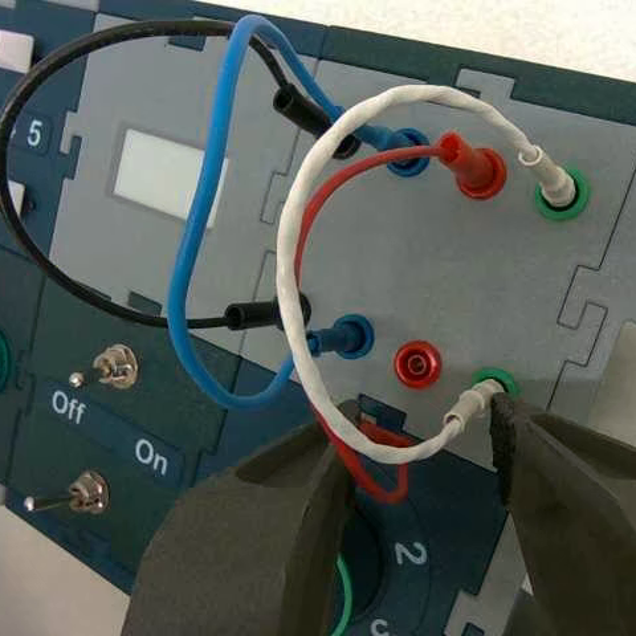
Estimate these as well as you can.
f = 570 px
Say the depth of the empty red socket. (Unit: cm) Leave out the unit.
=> 16.4
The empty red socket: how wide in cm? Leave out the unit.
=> 1.4
